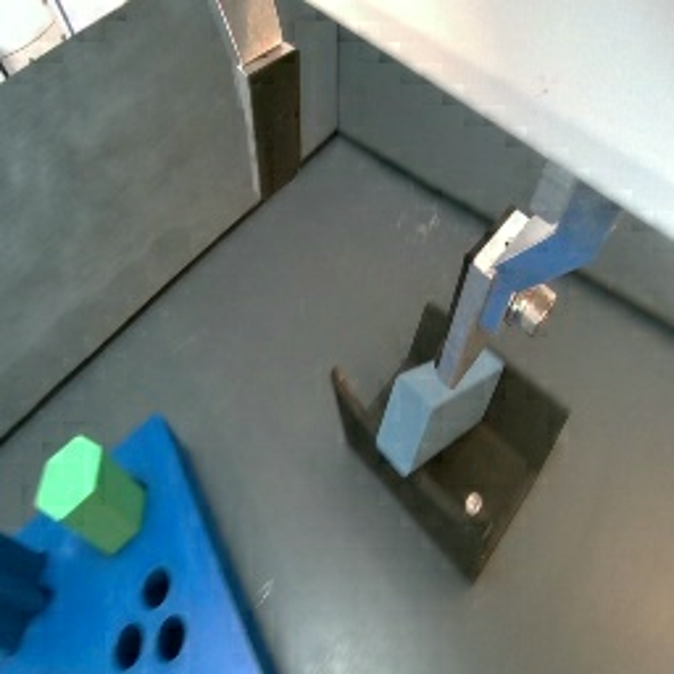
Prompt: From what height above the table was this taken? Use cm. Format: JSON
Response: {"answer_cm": 30}

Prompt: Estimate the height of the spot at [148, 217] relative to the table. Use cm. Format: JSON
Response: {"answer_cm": 5}

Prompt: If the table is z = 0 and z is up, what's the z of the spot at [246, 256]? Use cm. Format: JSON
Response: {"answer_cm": 0}

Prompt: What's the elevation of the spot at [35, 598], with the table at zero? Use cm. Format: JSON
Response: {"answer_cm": 6}

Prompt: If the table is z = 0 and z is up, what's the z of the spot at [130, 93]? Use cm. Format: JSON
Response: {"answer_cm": 12}

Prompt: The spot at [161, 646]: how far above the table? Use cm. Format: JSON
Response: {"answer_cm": 4}

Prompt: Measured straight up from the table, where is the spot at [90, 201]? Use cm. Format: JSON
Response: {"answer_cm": 8}

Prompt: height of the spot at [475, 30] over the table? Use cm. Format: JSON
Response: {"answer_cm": 26}

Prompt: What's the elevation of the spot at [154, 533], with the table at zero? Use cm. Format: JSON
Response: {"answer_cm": 5}

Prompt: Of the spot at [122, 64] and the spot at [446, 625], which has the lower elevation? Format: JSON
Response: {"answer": "spot at [446, 625]"}

